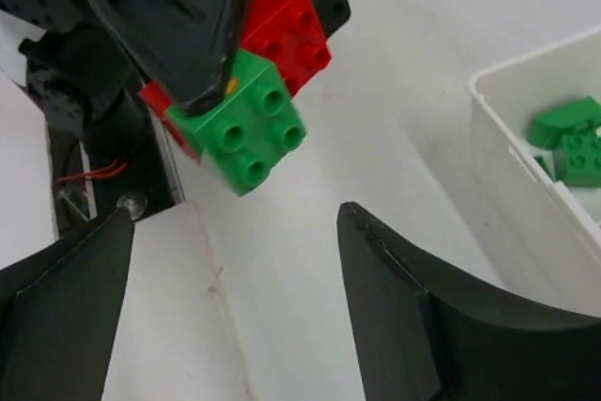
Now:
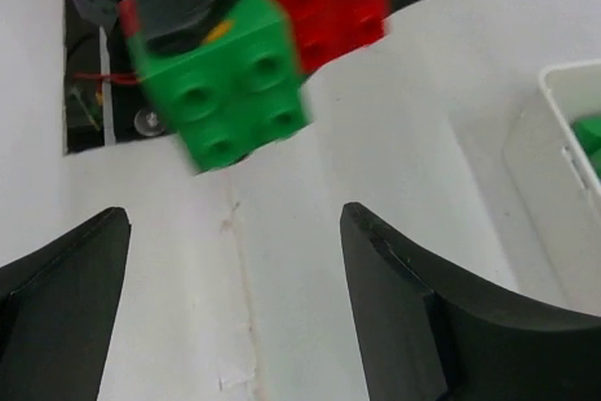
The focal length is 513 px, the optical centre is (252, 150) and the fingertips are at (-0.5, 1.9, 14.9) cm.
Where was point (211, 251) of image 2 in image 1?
[200, 319]
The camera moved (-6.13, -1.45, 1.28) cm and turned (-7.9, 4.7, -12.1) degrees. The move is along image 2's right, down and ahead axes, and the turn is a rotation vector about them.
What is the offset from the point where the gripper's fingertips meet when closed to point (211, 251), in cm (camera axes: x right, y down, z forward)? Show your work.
Same point in image 1: (200, 319)
Lens distortion: small
Without the rotation = (200, 319) rotated by (7.9, -4.7, 12.1) degrees = (133, 227)
Disparity in x = 133 - 211 = -78 px
Pixels from centre = 133 - 252 = -119 px
Depth = (focal length × move right - pixels from centre × move ahead) / disparity = (513 × (-6.13) - (-119) × 1.28) / (-78) = (-3144.69 - (-152.32)) / (-78) = -2992.37 / (-78) = 38.4 cm
Right of the camera = (x - centre x) × depth / focal length = (211 - 252) × 38.4 / 513 = -3.1 cm
Down from the camera = (y - centre y) × depth / focal length = (251 - 150) × 38.4 / 513 = 7.6 cm
From the fingertips = (right, down, depth) - fingertips = (-3.1, 7.6, 38.4) - (-0.5, 1.9, 14.9) = (-2.6, 5.7, 23.5) cm
If I closed now, would that point be between the fingertips? no
